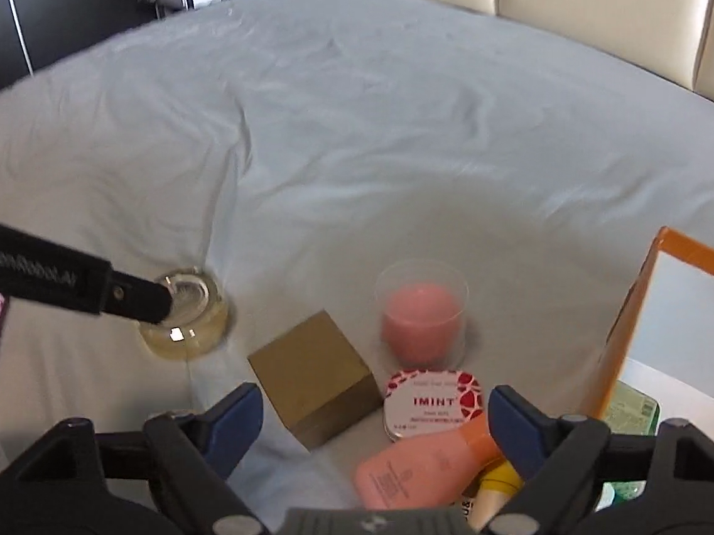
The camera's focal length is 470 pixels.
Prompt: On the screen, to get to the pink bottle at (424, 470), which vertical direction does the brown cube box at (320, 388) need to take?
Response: down

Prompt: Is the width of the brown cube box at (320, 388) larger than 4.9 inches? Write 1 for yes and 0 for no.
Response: 0

